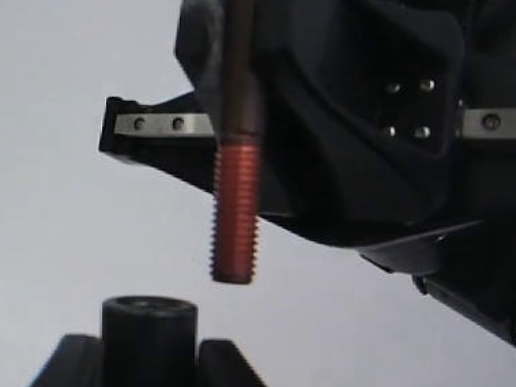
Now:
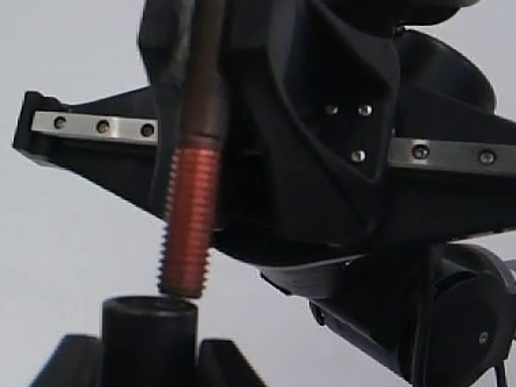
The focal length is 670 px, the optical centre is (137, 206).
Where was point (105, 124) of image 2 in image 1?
moved
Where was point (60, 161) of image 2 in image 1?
moved
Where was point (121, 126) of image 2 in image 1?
moved
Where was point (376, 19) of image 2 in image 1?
moved
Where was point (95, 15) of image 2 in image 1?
out of view
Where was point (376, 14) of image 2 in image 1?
moved
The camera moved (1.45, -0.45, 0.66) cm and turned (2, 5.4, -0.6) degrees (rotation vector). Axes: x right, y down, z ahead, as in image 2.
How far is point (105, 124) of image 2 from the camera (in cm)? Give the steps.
Match in image 1: it moved, so can't triangulate
Depth ~ 20.9 cm
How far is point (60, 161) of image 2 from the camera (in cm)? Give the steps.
Match in image 1: it moved, so can't triangulate
Depth ~ 21.4 cm
